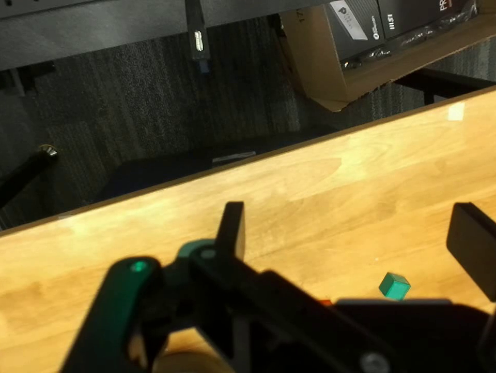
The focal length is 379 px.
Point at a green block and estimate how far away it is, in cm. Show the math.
Location: (394, 286)
Endpoints: (382, 279), (407, 294)
Size in pixels = √((407 - 382)² + (294 - 279)²) = 29 px
Actual size ≈ 4.8 cm
Depth = focal length × actual size / size in pixels = 379 × 4.8 / 29 = 62.7 cm
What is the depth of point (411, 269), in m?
0.626
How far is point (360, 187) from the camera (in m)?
0.541
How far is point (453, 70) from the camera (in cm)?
128.9
